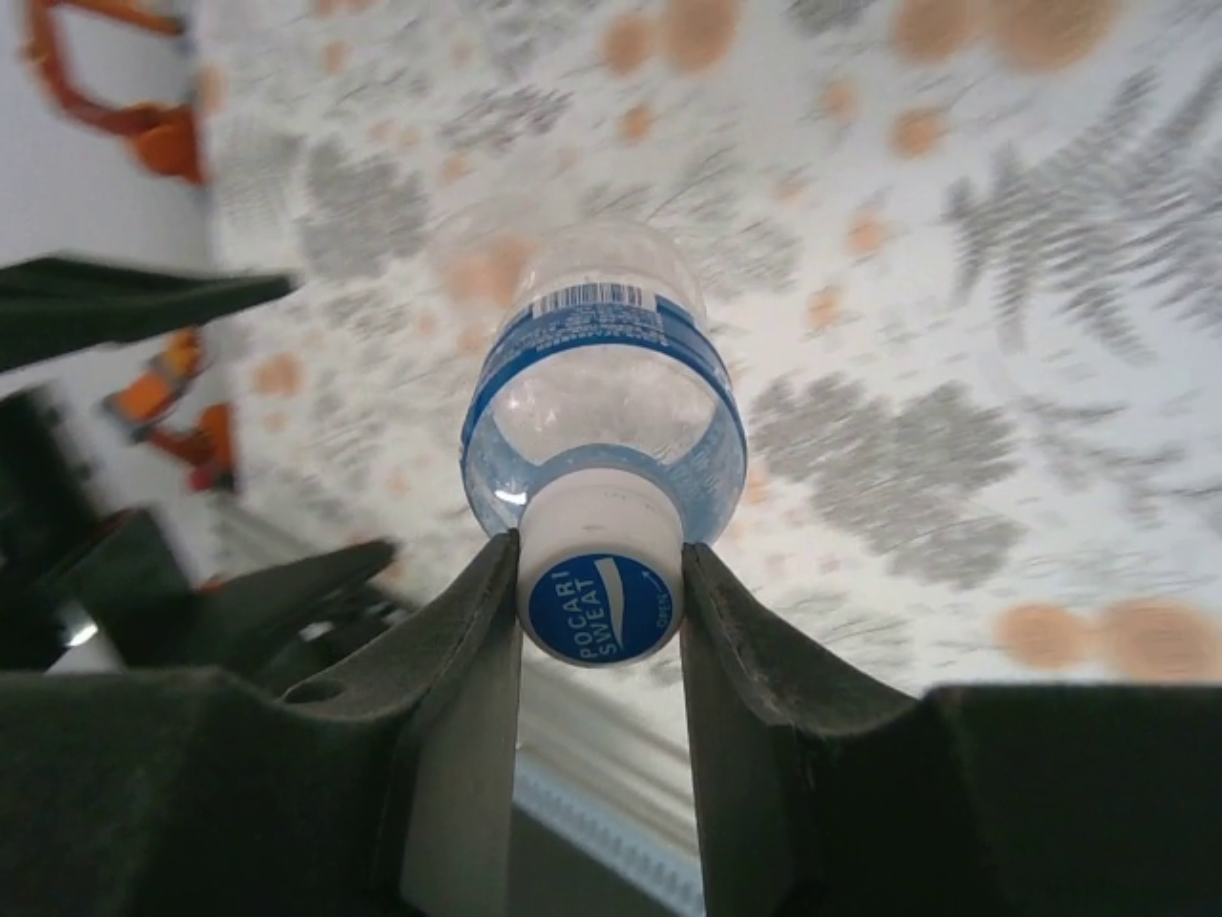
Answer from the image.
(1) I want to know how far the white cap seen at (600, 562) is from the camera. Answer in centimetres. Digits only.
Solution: 12.1
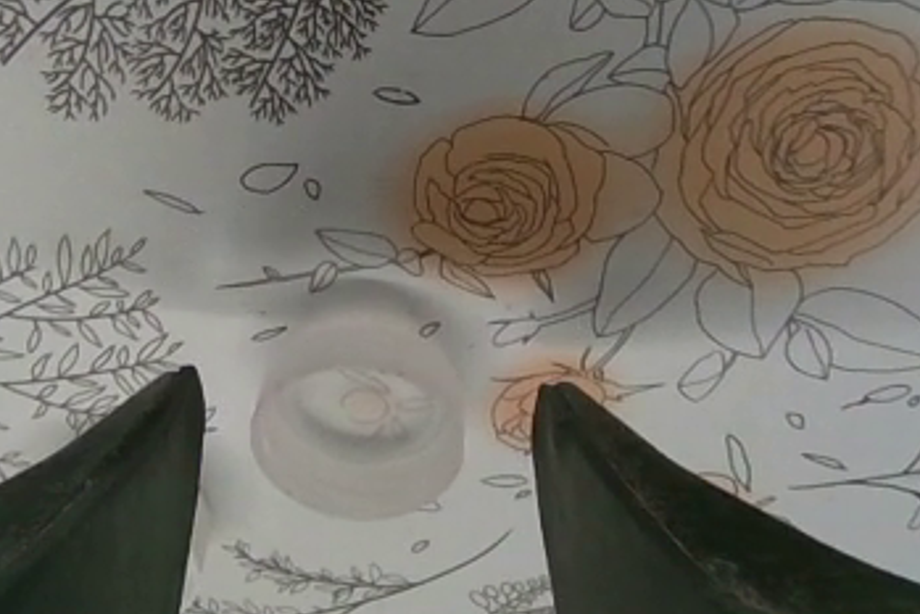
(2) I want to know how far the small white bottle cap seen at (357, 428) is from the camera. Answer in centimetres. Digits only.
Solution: 17.3
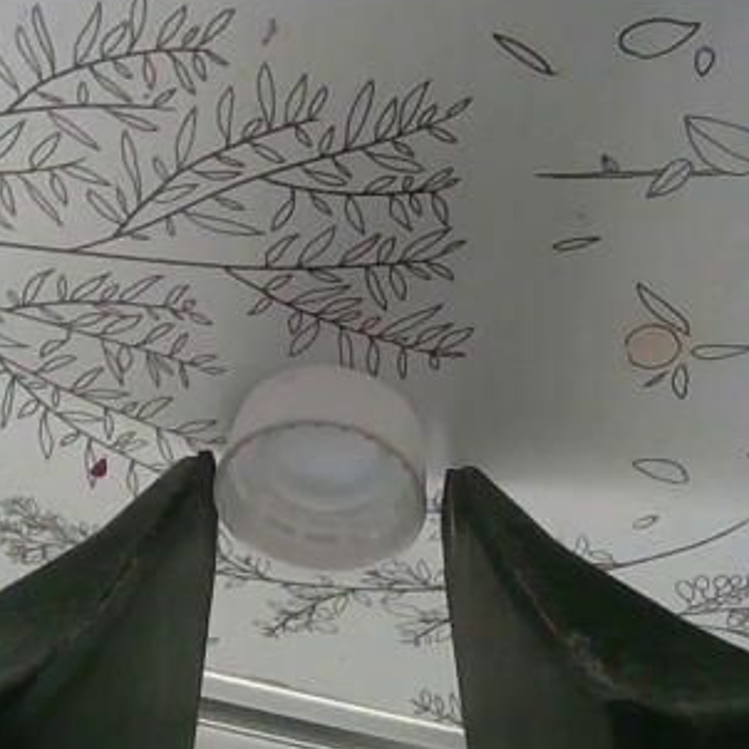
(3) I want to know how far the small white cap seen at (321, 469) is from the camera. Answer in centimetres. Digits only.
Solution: 14.3
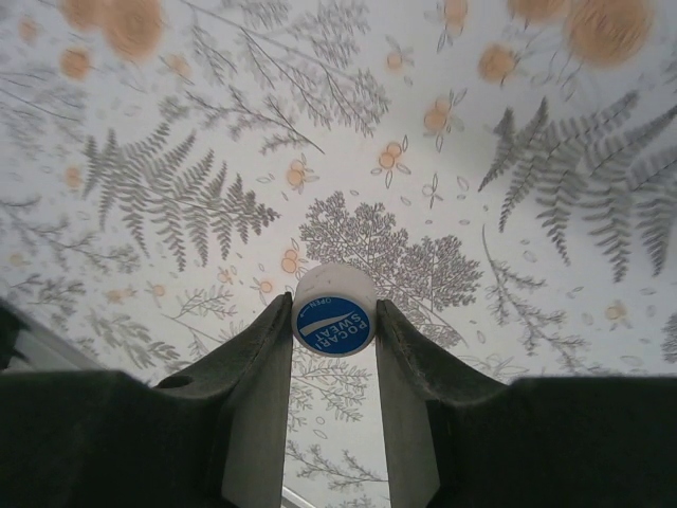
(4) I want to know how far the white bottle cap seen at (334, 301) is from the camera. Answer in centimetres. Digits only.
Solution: 13.2
